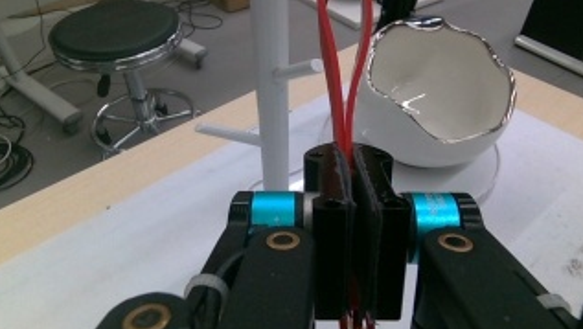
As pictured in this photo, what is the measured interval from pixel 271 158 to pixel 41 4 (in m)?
1.682

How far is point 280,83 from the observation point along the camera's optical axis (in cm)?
23.3

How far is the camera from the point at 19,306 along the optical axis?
0.275 metres

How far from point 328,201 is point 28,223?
1.159 ft

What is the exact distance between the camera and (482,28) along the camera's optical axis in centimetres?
205.3

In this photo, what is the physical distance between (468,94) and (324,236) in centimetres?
32.2

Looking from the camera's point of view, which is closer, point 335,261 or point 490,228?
point 335,261

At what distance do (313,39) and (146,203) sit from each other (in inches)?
69.21

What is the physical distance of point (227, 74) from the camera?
1697mm

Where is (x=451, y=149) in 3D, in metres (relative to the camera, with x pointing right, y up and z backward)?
(0.121, 0.011, -0.297)

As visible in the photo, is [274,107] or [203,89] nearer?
[274,107]

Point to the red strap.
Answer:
(346, 41)

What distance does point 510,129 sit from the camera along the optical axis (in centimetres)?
40.7

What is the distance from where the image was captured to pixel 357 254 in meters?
0.088

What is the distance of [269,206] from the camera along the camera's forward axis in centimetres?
8.7

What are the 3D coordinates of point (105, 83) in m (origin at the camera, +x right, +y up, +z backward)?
(-0.463, 0.202, -1.008)

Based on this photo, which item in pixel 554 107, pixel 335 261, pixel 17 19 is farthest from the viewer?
pixel 17 19

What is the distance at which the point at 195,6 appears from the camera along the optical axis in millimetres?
2197
